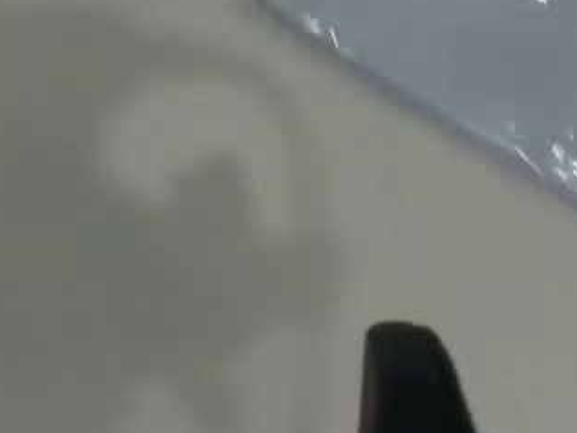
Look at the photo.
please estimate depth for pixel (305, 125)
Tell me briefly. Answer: Looks like 372 mm.
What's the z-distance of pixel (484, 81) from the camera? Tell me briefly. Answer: Depth: 382 mm.
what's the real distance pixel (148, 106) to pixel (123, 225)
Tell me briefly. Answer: Somewhere around 40 mm.
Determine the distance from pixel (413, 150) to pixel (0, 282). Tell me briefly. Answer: I get 143 mm.
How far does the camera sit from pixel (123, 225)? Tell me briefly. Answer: 363 mm, roughly.
